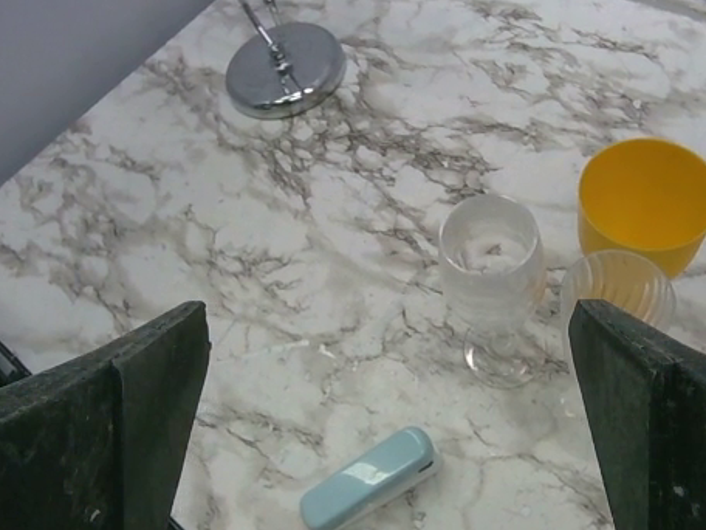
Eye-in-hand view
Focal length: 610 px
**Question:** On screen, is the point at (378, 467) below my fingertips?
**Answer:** yes

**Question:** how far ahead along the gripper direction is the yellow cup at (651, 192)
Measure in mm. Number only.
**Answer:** 194

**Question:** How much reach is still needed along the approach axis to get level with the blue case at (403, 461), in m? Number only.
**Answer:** 0.067

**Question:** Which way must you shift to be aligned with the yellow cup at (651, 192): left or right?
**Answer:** right

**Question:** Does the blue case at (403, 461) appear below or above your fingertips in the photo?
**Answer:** below

